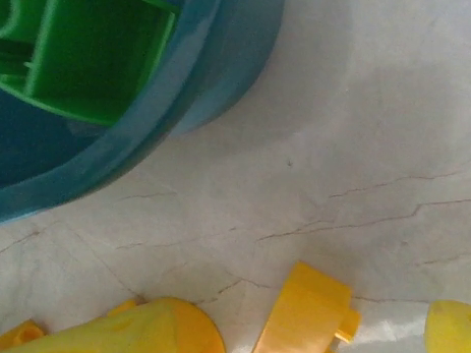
<question>Suppose a toy car drives from the green brick at pixel (63,39) straight to the photo's right side. Does it have to cross the middle of the photo?</question>
<answer>yes</answer>
<question>Were the green brick at pixel (63,39) exchanged with an item placed at the very middle of the picture, in which direction, right or left, would the green brick at pixel (63,39) be carried?</question>
<answer>right</answer>
<question>Compared with the single yellow brick at pixel (299,339), does the green brick at pixel (63,39) have more room between it and the photo's top edge?</question>
<answer>no</answer>
